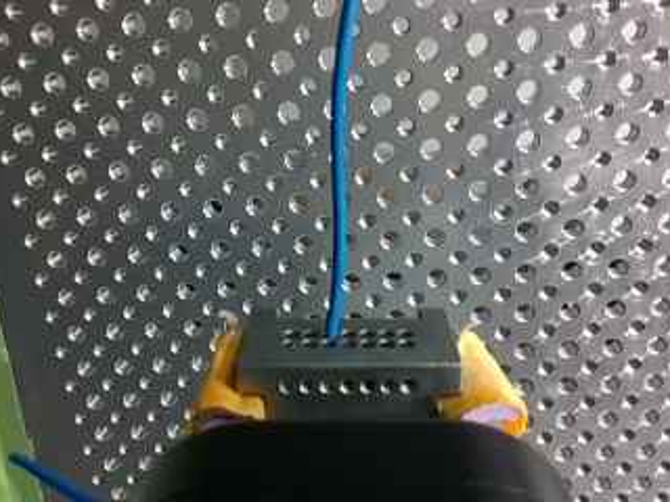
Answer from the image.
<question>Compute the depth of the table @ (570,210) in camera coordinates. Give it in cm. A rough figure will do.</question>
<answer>28cm.</answer>
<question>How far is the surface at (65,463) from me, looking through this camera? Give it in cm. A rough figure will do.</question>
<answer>35cm.</answer>
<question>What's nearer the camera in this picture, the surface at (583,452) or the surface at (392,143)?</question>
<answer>The surface at (392,143).</answer>
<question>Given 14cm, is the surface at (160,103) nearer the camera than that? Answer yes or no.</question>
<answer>No.</answer>
